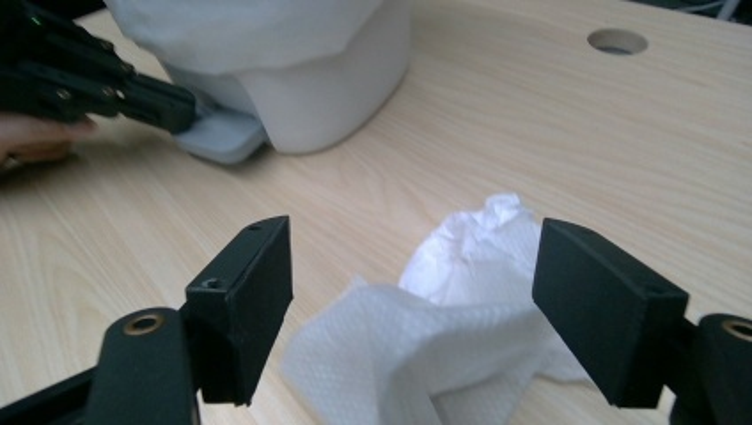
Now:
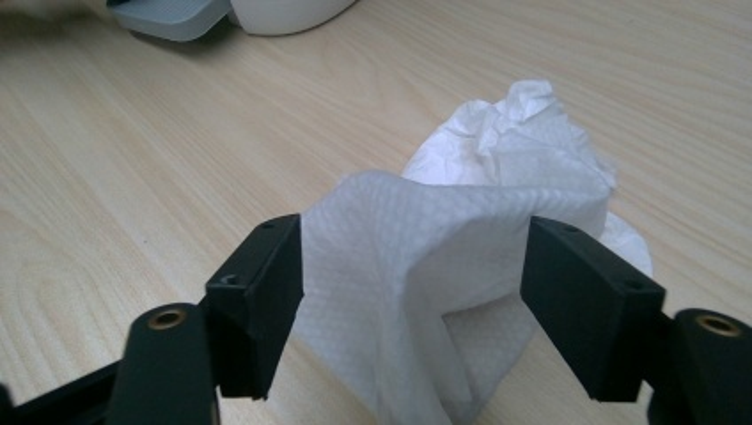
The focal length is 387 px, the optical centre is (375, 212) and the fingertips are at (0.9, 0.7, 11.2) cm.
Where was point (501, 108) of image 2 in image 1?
[479, 218]
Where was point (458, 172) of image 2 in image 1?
[448, 271]
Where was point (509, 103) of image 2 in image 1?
[487, 213]
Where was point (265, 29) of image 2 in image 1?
[293, 149]
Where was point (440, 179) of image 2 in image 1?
[434, 279]
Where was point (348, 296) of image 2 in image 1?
[357, 381]
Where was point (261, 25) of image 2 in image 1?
[290, 146]
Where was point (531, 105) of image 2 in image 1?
[504, 214]
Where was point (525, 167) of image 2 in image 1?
[494, 274]
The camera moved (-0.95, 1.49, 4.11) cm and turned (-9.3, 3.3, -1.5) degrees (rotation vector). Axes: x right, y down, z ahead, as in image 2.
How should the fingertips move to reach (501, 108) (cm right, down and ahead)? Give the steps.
Same point in image 1: (479, 218)
Lens distortion: small
With the camera's turn undone = (479, 218) rotated by (9.3, -3.3, 1.5) degrees = (457, 158)
Parallax in y = 158 - 108 = 50 px
Pixels from centre = 158 - 212 = -54 px
Depth = (focal length * move down - pixels from centre * move ahead) / parallax = (387 * 1.49 - (-54) * 4.11) / 50 = (576.63 - (-221.94)) / 50 = 798.57 / 50 = 16.0 cm
Right of the camera = (x - centre x) * depth / focal length = (501 - 375) * 16.0 / 387 = 5.2 cm
Down from the camera = (y - centre y) * depth / focal length = (108 - 212) * 16.0 / 387 = -4.3 cm
From the fingertips = (right, down, depth) - fingertips = (5.2, -4.3, 16.0) - (0.9, 0.7, 11.2) = (4.3, -5.0, 4.8) cm
Between the fingers? no
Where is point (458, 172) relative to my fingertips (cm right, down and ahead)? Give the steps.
Same point in image 1: (448, 271)
Lens distortion: small
With the camera's turn undone = (448, 271) rotated by (9.3, -3.3, 1.5) degrees = (424, 209)
Parallax in y = 209 - 172 = 37 px
Pixels from centre = 209 - 212 = -3 px
Depth = (focal length * move down - pixels from centre * move ahead) / parallax = (387 * 1.49 - (-3) * 4.11) / 37 = (576.63 - (-12.33)) / 37 = 588.96 / 37 = 15.9 cm
Right of the camera = (x - centre x) * depth / focal length = (458 - 375) * 15.9 / 387 = 3.4 cm
Down from the camera = (y - centre y) * depth / focal length = (172 - 212) * 15.9 / 387 = -1.6 cm
From the fingertips = (right, down, depth) - fingertips = (3.4, -1.6, 15.9) - (0.9, 0.7, 11.2) = (2.5, -2.3, 4.7) cm
Between the fingers? no
